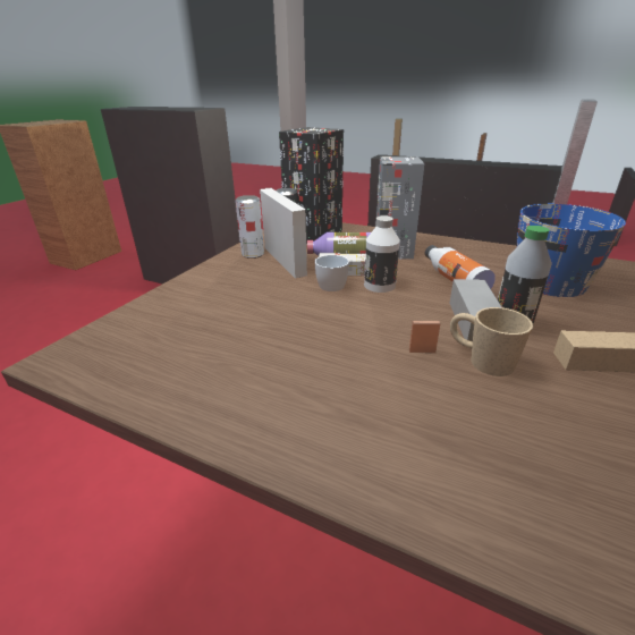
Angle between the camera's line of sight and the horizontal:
30 deg
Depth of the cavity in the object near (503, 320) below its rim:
66mm
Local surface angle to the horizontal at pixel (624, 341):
0 deg
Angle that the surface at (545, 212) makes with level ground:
85 deg
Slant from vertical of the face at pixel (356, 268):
0 deg
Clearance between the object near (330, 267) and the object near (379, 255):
32mm
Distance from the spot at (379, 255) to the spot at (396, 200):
184mm
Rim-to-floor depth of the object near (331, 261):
49mm
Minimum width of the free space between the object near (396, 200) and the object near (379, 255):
107mm
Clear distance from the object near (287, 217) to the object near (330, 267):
37mm
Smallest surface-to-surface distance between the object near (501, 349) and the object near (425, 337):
20mm
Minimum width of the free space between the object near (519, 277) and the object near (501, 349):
62mm
